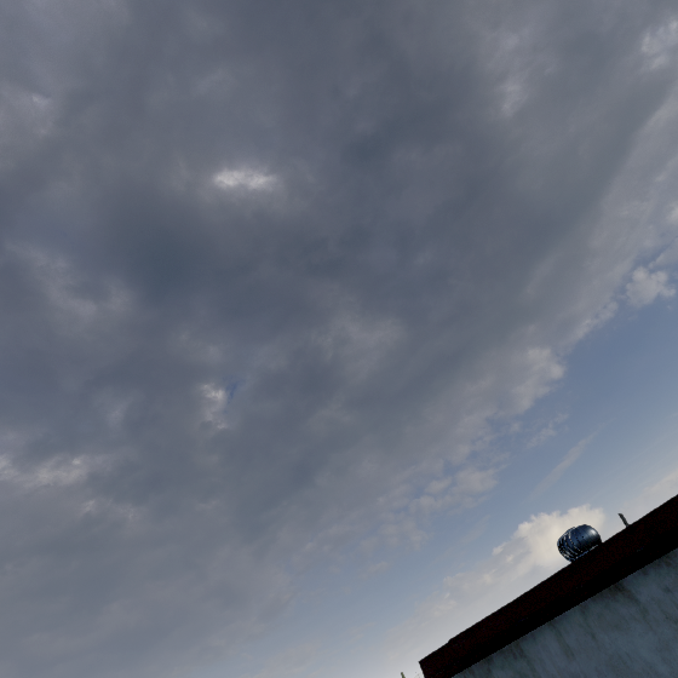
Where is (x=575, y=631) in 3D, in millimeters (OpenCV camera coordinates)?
(2090, 2559, 3319)

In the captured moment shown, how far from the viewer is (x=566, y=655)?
3.35 m

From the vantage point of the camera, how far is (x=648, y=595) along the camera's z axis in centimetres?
296

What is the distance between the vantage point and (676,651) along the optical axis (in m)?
2.78

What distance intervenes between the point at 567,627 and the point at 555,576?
42 cm

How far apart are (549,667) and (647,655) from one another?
892mm

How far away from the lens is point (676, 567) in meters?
2.85

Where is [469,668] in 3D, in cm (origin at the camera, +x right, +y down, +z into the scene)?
(140, 348, 405)

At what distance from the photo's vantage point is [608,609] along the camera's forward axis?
315 cm

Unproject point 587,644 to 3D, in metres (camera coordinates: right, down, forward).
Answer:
(2.14, 2.61, 3.23)

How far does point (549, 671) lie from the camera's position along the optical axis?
3439mm

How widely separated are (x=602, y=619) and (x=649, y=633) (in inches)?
13.1

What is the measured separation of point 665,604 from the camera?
2.87 m

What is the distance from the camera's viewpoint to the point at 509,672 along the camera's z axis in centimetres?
372

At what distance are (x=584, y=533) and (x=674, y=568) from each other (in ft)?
9.29

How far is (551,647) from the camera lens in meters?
3.45
